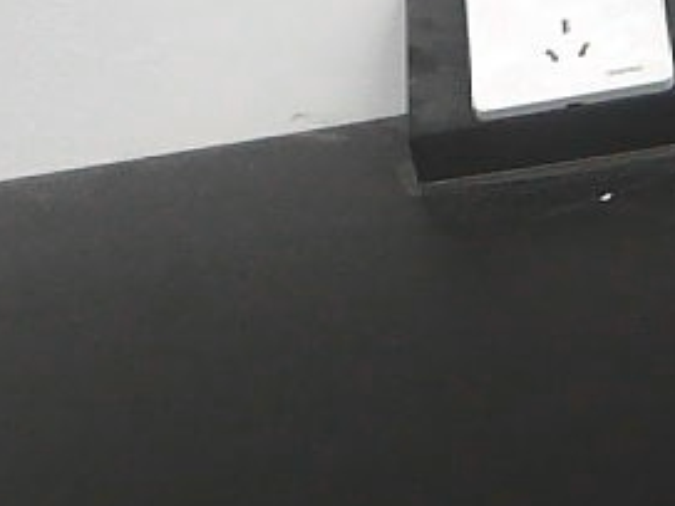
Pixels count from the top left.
### Tell me the distance from the viewpoint to the white wall socket @ (x=574, y=23).
0.533 meters

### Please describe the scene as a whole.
A plain dark surface fills most of the view, with a pale grey area at the upper left. At the upper right, a white electrical socket with three slots is mounted on a raised dark block. A tiny white speck is visible on the dark surface below the block.

### How far off is the white wall socket @ (x=574, y=23) from pixel (x=373, y=145)?
0.123 meters

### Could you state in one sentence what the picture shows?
The picture shows a white three-slot electrical socket on a dark raised mount, beside a broad dark surface and a pale grey area.

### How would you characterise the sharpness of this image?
Somewhat blurry and low in detail.

